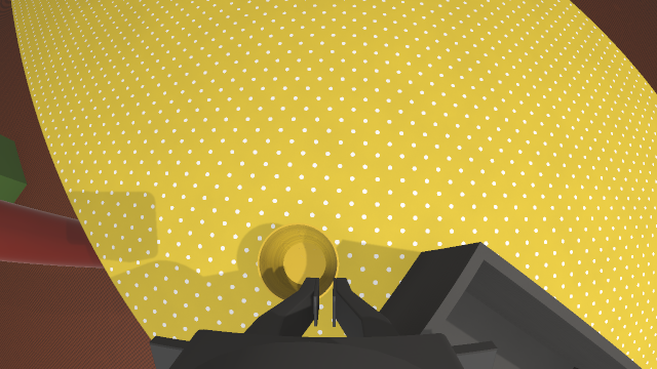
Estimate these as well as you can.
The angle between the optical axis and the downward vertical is 14 deg.
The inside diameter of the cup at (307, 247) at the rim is 0.048 m.
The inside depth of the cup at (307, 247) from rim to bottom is 0.039 m.
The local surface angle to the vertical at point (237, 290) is 90 deg.
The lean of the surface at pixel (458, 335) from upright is 90 deg.
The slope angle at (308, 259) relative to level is 0 deg.
